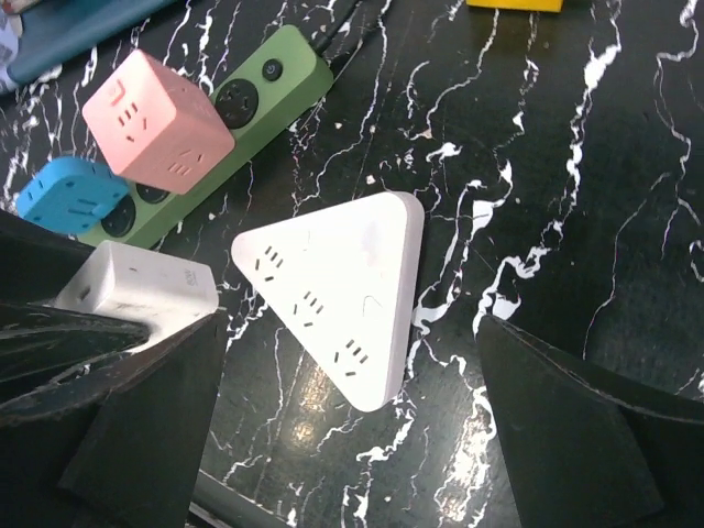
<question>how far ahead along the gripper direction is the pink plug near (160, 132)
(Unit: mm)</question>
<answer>145 mm.</answer>
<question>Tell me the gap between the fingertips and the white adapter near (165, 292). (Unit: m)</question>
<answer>0.103 m.</answer>
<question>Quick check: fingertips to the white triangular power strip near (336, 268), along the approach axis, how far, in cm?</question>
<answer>9.1 cm.</answer>
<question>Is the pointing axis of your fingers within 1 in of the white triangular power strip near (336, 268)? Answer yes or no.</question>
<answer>No.</answer>
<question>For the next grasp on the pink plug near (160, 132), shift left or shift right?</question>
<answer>Left.</answer>
